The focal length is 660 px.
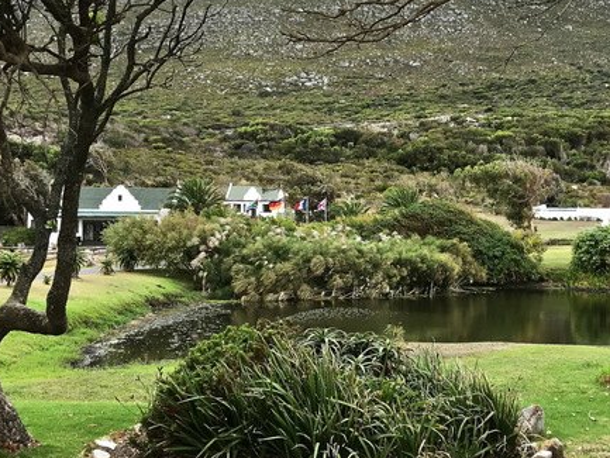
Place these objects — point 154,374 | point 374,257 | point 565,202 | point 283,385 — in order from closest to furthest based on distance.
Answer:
point 283,385 < point 154,374 < point 374,257 < point 565,202

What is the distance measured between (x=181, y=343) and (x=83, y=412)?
1067 centimetres

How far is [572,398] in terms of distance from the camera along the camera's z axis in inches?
361

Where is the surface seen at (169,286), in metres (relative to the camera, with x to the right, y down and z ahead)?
(-6.22, 2.69, 31.31)

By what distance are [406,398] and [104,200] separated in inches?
2003

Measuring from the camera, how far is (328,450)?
17.9 feet

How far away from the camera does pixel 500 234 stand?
115ft

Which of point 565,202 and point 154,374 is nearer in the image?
point 154,374

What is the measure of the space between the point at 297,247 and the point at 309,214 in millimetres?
23643

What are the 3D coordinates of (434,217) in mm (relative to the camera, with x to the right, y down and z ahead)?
(7304, -637, 36598)

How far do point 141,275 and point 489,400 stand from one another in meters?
28.3

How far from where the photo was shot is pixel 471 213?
37.1 meters

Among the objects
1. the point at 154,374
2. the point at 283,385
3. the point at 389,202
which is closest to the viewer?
the point at 283,385

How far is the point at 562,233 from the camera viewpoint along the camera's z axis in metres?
52.0

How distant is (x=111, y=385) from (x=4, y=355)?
16.9 feet

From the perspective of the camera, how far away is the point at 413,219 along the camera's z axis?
121 feet

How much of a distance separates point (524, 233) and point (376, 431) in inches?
1305

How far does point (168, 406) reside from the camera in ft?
20.3

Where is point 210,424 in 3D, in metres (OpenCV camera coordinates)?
(-0.84, 1.77, 6.01)

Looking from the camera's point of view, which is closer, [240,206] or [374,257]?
[374,257]

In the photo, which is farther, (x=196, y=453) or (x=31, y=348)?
(x=31, y=348)

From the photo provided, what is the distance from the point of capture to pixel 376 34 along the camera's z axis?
5585 millimetres

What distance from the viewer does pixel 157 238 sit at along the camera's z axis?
112 ft
